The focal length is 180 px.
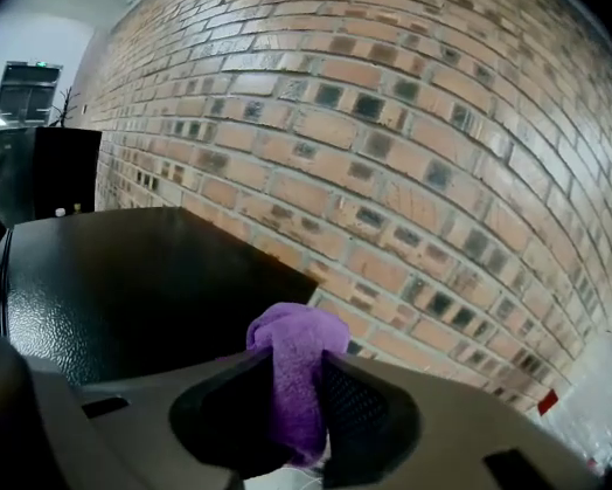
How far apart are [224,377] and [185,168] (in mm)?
503

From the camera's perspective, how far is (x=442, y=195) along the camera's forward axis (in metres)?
0.245

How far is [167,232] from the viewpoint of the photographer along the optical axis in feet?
0.855

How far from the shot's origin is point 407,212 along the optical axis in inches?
10.54

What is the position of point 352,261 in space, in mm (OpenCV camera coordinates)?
(83, 29, 309)

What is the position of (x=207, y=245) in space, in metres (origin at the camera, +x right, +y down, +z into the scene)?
(-0.173, -0.002, 0.282)

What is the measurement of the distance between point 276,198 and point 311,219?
0.261 ft

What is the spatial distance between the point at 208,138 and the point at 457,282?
1.944 feet

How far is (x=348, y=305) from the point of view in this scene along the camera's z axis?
32.6cm

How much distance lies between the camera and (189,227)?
1.012 ft

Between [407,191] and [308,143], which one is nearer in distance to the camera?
[407,191]

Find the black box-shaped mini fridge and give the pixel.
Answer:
(140,281)

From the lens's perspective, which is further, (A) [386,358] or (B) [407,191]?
(A) [386,358]

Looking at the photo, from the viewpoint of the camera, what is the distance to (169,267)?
0.196 meters

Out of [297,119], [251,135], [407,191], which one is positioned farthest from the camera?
[251,135]

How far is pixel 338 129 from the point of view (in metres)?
0.273

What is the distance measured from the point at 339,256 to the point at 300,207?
113 millimetres

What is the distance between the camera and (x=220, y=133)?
33.8 centimetres

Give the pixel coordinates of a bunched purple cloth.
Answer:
[293,326]
